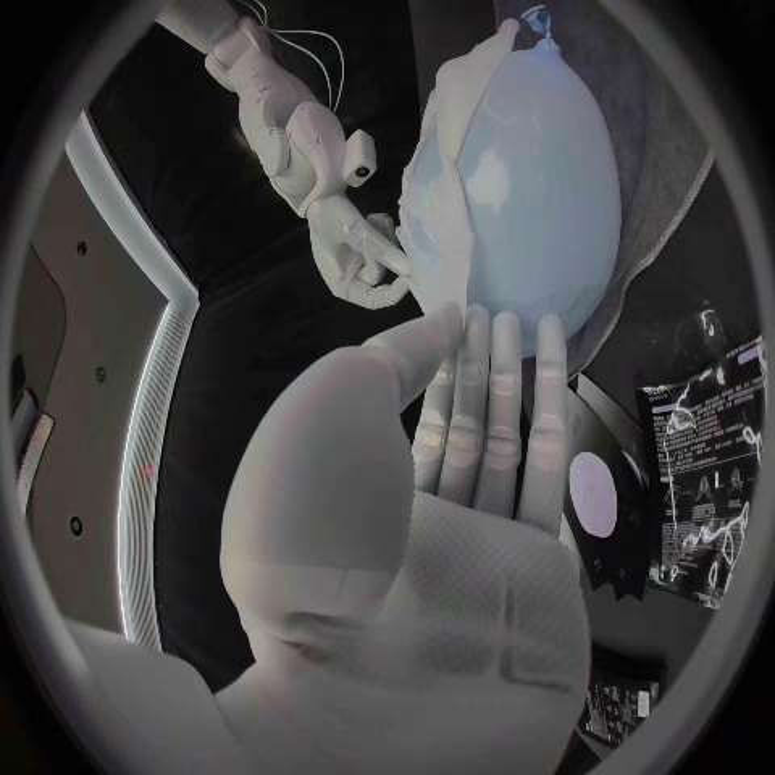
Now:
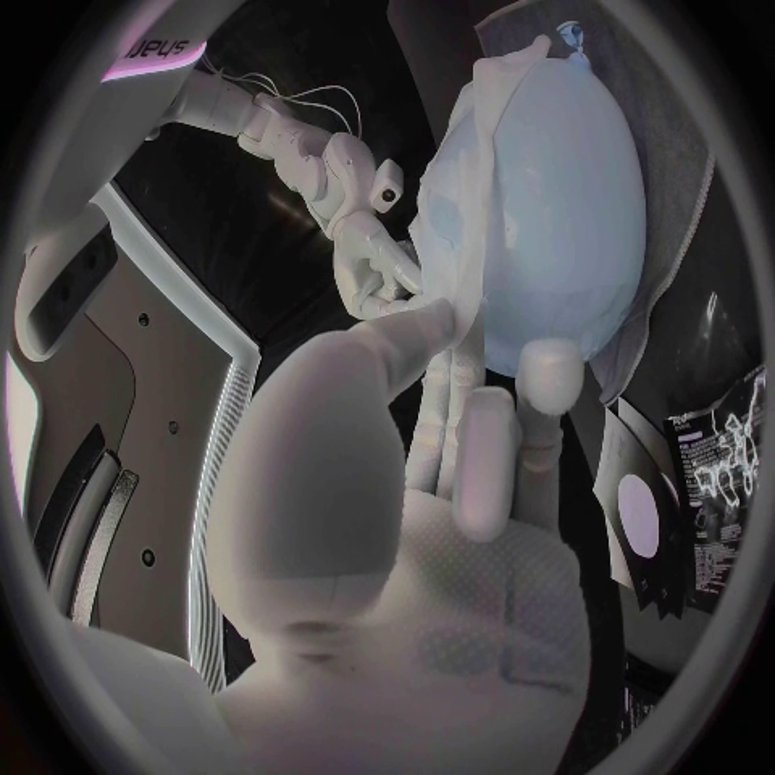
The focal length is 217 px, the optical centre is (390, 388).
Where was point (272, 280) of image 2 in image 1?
[220, 219]
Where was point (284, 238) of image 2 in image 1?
[240, 174]
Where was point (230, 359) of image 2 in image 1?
[166, 302]
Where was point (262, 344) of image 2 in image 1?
[202, 289]
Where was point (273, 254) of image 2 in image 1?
[226, 190]
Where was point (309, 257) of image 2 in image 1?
[263, 200]
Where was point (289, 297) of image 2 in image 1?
[236, 241]
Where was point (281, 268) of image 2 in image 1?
[232, 208]
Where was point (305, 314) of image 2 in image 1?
[251, 261]
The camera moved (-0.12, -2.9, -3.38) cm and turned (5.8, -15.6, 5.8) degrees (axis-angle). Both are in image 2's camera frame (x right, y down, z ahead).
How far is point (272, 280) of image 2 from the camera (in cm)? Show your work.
Match in image 1: (220, 219)
Lens distortion: too large to triangulate
Depth by eye ≈ 129.6 cm
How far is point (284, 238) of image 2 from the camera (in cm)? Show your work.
Match in image 1: (240, 174)
Lens distortion: too large to triangulate
Depth by eye ≈ 110.7 cm
